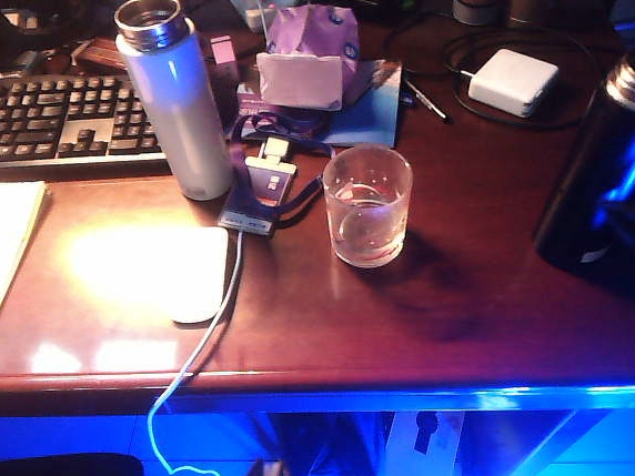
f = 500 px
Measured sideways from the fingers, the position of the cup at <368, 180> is 0.053 metres to the right.
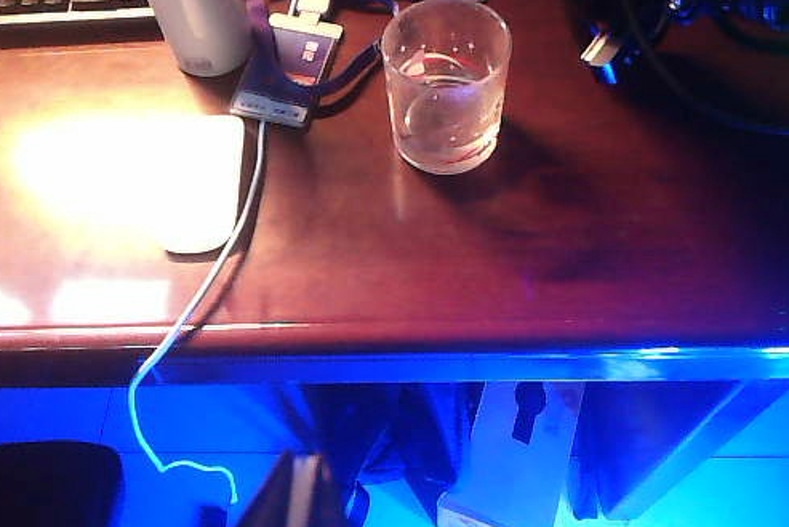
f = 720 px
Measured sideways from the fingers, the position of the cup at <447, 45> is 0.054 metres to the right.
